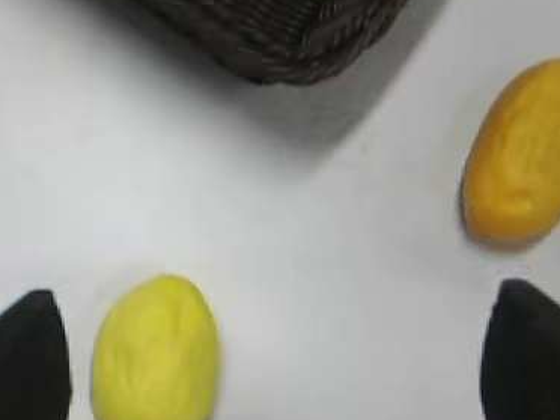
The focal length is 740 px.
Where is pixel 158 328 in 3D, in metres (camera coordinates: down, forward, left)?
(0.054, 0.338, 0.055)

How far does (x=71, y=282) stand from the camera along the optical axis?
0.39 m

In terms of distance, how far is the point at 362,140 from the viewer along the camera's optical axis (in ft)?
1.39

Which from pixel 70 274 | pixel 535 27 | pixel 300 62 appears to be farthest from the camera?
pixel 535 27

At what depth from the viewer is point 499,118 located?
395 mm

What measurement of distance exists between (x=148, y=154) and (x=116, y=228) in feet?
0.14

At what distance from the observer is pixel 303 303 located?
40.4 centimetres

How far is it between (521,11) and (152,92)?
227 mm

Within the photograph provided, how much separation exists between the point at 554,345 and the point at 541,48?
1.263 ft

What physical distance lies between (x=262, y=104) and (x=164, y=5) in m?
0.09

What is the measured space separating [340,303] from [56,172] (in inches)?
6.71

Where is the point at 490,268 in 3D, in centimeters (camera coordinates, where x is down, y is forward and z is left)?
(3.3, 41.8, -11.9)

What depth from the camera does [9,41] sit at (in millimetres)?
412

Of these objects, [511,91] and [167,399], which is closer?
[167,399]

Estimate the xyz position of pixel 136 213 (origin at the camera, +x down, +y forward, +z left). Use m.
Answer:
(0.002, 0.403, 0.078)

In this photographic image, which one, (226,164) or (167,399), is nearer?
(167,399)

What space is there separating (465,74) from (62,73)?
233mm

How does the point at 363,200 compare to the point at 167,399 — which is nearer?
the point at 167,399

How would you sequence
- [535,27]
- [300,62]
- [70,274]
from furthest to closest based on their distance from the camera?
[535,27]
[70,274]
[300,62]

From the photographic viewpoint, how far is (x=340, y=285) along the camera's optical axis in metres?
0.41

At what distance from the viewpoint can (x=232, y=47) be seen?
1.099 ft

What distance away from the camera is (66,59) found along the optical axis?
41.4 cm

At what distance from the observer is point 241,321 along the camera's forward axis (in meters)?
0.40
